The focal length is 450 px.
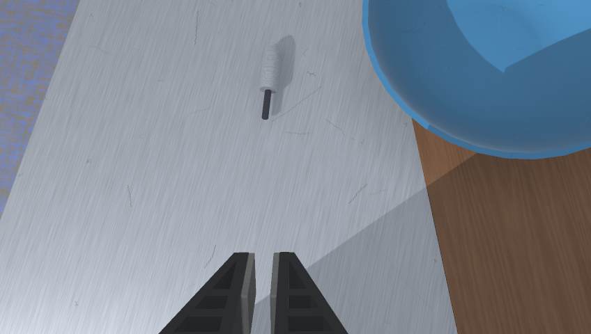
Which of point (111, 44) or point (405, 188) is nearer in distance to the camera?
point (405, 188)

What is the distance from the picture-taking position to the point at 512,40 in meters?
0.258

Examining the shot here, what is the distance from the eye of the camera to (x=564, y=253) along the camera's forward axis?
0.770 ft

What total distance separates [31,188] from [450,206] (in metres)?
0.246

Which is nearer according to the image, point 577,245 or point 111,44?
point 577,245

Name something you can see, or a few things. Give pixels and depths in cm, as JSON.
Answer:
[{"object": "bowl", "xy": [488, 71], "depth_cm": 25.5}]

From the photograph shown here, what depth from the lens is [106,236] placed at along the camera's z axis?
10.21 inches

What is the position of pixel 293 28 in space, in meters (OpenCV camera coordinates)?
(-0.002, -0.086, 0.277)

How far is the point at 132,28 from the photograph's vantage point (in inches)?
11.31

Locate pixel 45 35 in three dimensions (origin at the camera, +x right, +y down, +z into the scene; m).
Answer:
(-0.624, -0.328, 1.116)

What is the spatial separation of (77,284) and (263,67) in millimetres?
164

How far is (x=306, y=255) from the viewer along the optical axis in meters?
0.247

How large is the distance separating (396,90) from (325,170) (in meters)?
0.061

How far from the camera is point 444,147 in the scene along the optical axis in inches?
9.92

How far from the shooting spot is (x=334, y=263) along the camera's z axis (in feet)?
0.804

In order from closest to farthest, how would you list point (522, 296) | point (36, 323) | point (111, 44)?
point (522, 296), point (36, 323), point (111, 44)

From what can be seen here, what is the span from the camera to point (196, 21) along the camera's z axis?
28.4 cm
